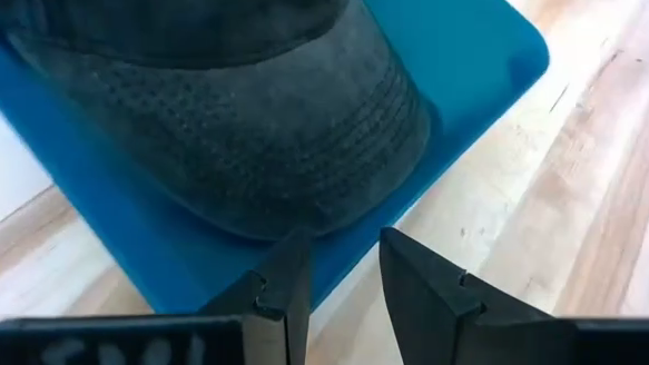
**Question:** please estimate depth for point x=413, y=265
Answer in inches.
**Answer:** 3.1

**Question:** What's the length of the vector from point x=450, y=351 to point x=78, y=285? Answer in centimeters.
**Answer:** 14.5

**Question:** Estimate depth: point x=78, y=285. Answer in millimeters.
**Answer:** 143

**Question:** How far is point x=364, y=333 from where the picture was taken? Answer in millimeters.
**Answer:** 165

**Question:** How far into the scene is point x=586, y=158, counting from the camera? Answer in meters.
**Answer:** 0.231

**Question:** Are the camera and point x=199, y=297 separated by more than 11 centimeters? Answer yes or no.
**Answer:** Yes.

